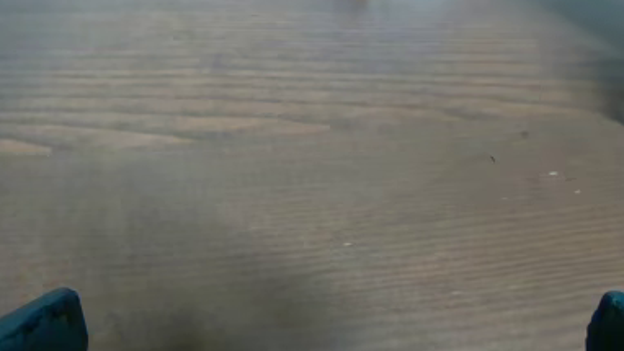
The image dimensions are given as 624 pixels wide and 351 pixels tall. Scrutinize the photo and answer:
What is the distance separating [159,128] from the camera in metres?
0.315

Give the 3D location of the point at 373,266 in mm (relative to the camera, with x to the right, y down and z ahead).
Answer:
(31, 45, 268)

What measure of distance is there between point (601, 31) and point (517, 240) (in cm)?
27.3

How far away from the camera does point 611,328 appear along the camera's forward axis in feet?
0.288

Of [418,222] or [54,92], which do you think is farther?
[54,92]

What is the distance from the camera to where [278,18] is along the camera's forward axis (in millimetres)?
405

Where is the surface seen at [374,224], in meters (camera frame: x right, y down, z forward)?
(0.034, 0.026, 0.285)

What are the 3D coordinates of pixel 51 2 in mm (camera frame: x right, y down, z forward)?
(-192, -128, 388)

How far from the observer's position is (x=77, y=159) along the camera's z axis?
0.959 ft

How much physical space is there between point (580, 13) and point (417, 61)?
7.73 inches

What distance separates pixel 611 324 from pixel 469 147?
253 mm

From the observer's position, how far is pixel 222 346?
0.234 meters

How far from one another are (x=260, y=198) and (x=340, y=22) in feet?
0.622

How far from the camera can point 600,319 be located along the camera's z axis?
0.093m

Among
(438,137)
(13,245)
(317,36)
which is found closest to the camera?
(13,245)

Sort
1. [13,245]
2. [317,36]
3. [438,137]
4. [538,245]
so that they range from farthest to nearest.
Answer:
[317,36] > [438,137] > [538,245] > [13,245]

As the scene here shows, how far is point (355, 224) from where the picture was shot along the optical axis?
28.4cm

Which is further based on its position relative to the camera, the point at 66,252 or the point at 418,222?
the point at 418,222

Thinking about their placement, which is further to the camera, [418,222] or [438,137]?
[438,137]

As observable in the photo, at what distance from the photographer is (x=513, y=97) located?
0.373 m

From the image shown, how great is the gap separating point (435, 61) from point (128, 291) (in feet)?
0.874

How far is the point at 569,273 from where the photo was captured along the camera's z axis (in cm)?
27.8

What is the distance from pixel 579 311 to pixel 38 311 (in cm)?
25.2
